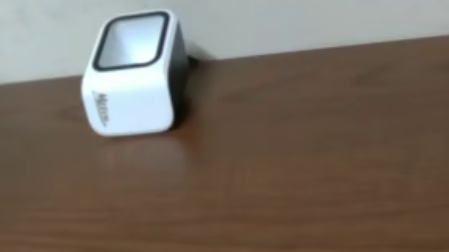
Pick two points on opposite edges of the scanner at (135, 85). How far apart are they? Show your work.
Physical size ≈ 12.2 cm
Edge pixels: (135, 14), (135, 133)
Size in the image = 133 - 14 = 119 px
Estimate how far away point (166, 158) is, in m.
0.459
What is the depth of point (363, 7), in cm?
55.5
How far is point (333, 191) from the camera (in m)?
0.381
